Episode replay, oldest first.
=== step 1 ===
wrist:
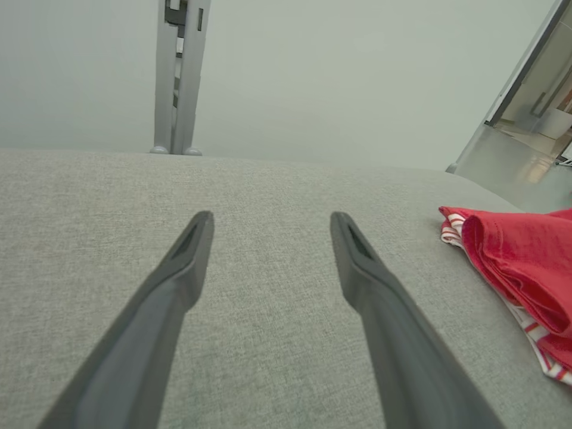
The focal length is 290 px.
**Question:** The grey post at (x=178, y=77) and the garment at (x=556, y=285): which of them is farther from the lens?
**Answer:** the grey post

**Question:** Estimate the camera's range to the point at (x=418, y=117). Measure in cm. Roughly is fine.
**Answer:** 85cm

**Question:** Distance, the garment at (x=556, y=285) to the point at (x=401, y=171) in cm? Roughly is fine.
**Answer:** 28cm

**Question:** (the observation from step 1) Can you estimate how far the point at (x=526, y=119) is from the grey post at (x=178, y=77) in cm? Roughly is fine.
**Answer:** 453cm

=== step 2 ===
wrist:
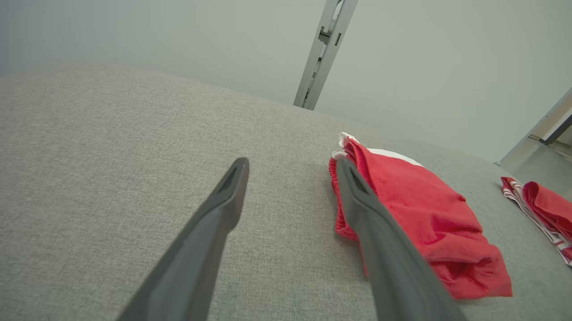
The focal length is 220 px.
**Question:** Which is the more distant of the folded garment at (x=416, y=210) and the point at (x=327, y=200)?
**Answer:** the point at (x=327, y=200)

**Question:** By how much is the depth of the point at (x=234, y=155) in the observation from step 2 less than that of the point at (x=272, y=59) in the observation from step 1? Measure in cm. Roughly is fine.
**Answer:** 32cm

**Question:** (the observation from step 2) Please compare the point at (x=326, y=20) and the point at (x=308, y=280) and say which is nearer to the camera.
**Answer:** the point at (x=308, y=280)

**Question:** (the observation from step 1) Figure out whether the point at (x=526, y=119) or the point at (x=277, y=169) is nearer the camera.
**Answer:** the point at (x=277, y=169)

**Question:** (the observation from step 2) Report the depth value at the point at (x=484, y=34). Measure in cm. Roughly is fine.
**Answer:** 65cm

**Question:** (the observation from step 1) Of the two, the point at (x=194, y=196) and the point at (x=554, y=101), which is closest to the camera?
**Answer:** the point at (x=194, y=196)

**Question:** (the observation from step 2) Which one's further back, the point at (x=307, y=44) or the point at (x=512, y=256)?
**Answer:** the point at (x=307, y=44)

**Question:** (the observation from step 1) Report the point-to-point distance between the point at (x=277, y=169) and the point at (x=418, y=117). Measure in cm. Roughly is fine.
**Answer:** 67cm

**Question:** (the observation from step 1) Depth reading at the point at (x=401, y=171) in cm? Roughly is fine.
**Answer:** 49cm

